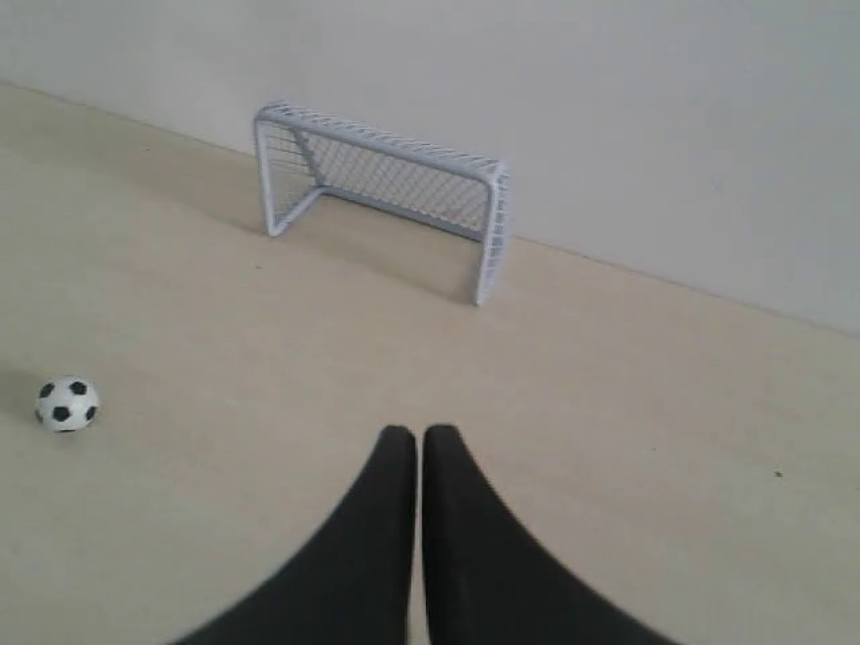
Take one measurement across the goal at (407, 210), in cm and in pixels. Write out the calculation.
Actual size ≈ 21.0 cm
Edges: (259, 171), (506, 237)
Size in the image = √((506 - 259)² + (237 - 171)²) = 256 px
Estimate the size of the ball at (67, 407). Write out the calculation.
Actual size ≈ 3.4 cm
Edges: (67, 376), (67, 432)
Size in the image = 432 - 376 = 56 px
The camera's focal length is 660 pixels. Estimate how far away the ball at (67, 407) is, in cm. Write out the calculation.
Distance = focal length · actual size / size in the image = 660 · 3.4 / 56 = 40.1 cm
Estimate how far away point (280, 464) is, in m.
0.421
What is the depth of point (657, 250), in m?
0.572
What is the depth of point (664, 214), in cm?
54.7
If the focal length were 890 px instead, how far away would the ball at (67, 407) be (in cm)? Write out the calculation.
Distance = focal length · actual size / size in the image = 890 · 3.4 / 56 = 54.0 cm
